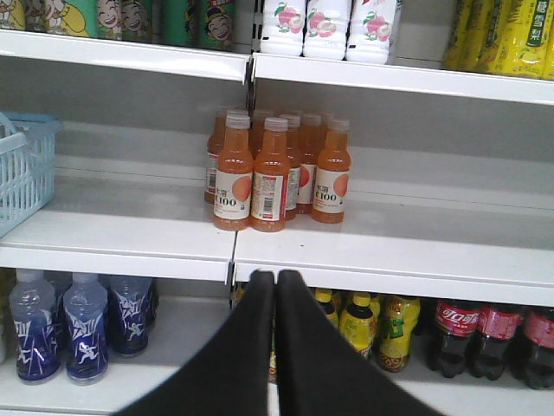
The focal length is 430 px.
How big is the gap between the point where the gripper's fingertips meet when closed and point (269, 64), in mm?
472

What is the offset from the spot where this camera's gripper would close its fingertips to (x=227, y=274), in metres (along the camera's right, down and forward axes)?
(-0.074, 0.091, 0.526)

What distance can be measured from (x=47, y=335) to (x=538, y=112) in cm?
106.1

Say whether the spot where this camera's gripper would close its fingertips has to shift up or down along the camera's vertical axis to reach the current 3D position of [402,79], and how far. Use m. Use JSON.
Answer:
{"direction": "up", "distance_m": 0.178}

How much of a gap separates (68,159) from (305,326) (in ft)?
3.185

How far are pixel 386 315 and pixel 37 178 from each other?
0.680 metres

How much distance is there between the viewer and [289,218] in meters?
0.818

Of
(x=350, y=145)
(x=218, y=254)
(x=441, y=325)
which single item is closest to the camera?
(x=218, y=254)

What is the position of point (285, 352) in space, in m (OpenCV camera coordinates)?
(0.002, 0.032, 0.088)

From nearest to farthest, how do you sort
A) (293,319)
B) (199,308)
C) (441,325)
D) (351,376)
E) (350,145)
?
(351,376)
(293,319)
(441,325)
(350,145)
(199,308)

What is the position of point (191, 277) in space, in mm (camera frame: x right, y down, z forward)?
(-127, 125, 644)

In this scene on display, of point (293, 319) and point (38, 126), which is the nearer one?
point (293, 319)

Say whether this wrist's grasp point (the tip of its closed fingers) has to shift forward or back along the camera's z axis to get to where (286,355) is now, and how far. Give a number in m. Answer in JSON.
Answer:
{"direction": "back", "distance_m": 0.035}

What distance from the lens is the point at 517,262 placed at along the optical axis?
0.741 metres

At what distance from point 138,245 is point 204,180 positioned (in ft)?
1.046

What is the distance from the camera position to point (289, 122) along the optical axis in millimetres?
771

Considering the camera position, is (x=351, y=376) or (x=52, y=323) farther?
(x=52, y=323)

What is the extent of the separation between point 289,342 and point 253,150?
2.244 ft

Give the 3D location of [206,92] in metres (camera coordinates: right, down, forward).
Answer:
(-0.148, -0.215, 0.908)

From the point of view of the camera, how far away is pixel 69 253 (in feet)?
2.057

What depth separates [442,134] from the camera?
0.944m

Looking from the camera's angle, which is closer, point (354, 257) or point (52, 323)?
point (354, 257)

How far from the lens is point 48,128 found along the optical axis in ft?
2.325

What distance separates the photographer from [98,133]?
3.037 feet

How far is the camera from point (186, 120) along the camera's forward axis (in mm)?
924

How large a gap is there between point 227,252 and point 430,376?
0.520m

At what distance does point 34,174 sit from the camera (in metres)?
0.697
